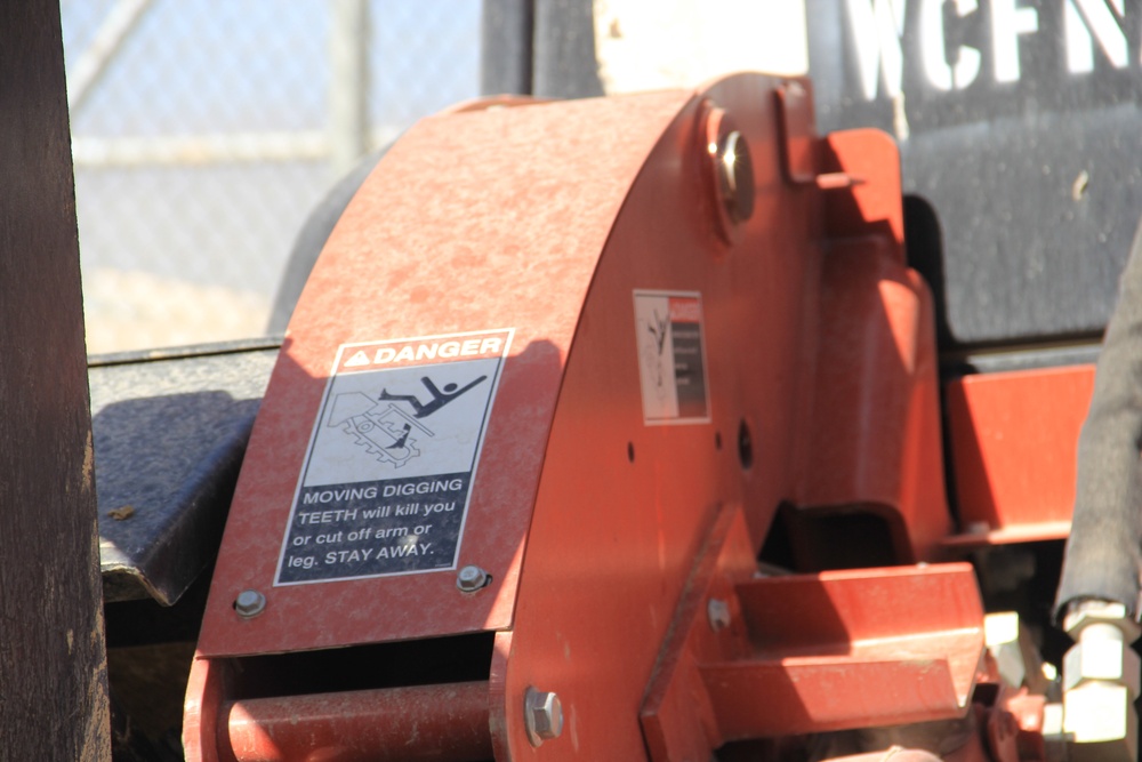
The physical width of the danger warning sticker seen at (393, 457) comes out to 0.08 meters.
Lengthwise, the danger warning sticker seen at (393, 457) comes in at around 0.14 meters.
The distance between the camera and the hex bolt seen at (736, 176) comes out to 1.34 meters.
